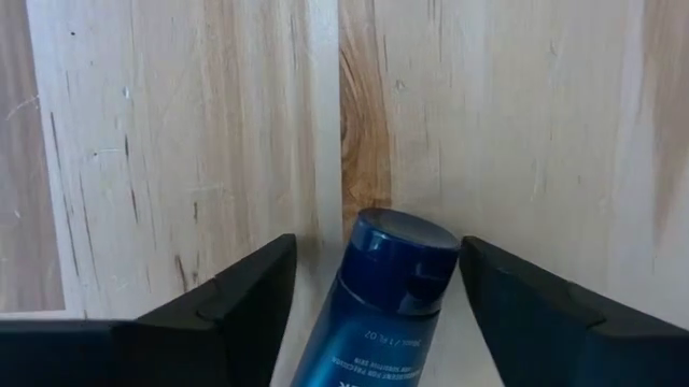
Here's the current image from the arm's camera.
[request] The cap is the target. How far do I shift sideways and vertically to align?
[reply] Right: 0.2 in, then up: 0.5 in
[request] Before grasping the small dark blue bottle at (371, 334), what lateral and vertical alignment move is needed?
[reply] Left: 0.1 in, then down: 0.4 in
